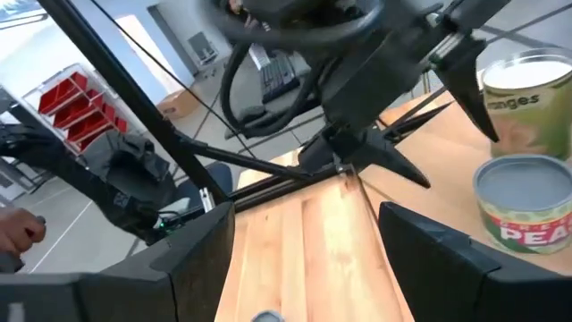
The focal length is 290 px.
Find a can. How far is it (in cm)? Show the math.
Location: (521, 182)
Edge pixels: (522, 155), (522, 252)
Apparent size = 252 - 155 = 97 px
Real size ≈ 8.3 cm
Distance from the camera = focal length · real size / apparent size = 290 · 8.3 / 97 = 24.8 cm
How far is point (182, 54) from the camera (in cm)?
559.6
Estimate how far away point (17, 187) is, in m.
5.011
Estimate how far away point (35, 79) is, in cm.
432.4
